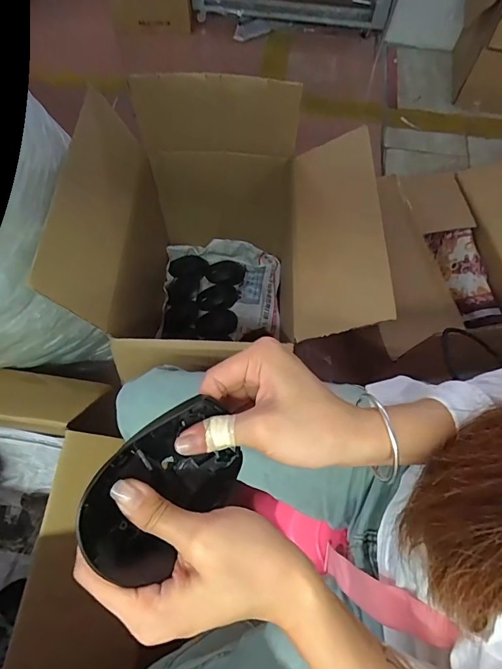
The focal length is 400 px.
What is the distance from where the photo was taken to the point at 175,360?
686mm

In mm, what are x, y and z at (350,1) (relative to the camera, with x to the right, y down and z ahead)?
(469, -1569, 1883)

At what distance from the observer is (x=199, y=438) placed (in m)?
0.243

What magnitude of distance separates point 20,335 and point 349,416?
61.6 centimetres

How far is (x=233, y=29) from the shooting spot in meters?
1.971

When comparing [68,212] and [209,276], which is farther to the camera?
[209,276]

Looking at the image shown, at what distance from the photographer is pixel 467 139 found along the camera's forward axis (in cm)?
155.0

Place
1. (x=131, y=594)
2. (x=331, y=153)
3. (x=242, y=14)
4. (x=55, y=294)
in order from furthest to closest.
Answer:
1. (x=242, y=14)
2. (x=331, y=153)
3. (x=55, y=294)
4. (x=131, y=594)

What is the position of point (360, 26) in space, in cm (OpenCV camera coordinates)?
(52.4, -147.6, 191.5)

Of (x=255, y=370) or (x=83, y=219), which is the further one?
(x=83, y=219)

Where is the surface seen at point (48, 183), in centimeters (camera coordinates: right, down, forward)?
(-30.8, -22.9, 60.9)

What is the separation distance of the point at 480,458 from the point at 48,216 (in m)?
0.620

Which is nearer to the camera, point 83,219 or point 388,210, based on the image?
point 83,219

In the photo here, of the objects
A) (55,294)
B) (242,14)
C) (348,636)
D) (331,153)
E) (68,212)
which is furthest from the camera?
(242,14)

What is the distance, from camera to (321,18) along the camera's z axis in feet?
6.936

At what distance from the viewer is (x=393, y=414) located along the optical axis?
274mm

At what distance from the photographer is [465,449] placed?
222 mm

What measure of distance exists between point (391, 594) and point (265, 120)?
2.895 ft

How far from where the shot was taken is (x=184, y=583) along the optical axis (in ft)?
0.634

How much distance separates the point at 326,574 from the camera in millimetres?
441

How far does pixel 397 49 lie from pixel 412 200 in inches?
56.60

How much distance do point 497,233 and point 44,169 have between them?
107.3cm

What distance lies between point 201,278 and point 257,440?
3.076 ft
